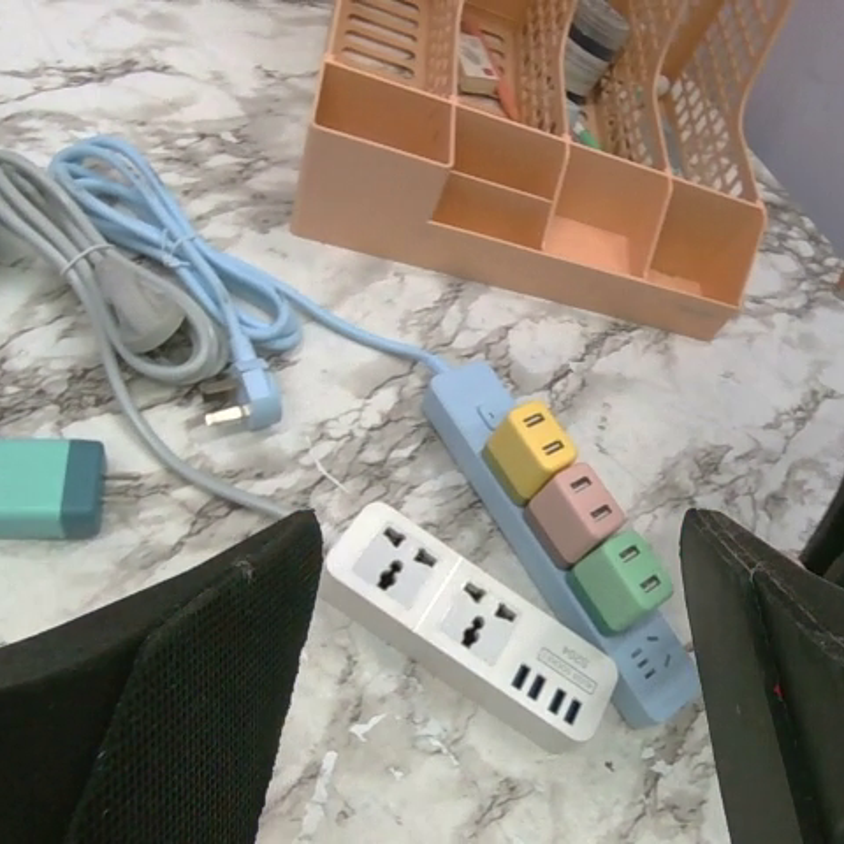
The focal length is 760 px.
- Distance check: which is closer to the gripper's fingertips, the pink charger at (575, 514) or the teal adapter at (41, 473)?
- The pink charger.
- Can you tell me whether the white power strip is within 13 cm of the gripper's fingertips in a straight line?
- No.
